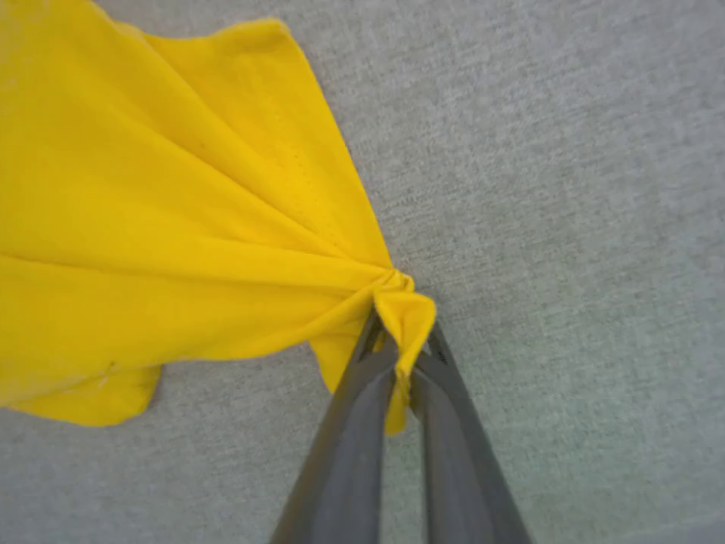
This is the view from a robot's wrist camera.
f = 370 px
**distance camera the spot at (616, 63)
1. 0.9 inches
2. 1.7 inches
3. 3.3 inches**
3

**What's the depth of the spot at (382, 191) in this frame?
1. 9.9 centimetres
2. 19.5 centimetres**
1

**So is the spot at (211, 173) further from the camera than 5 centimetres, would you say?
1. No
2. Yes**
2

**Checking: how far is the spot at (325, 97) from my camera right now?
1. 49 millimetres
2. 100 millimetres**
2

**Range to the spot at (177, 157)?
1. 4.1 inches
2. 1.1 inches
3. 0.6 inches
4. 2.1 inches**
1

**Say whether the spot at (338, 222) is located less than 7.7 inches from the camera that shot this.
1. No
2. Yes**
2

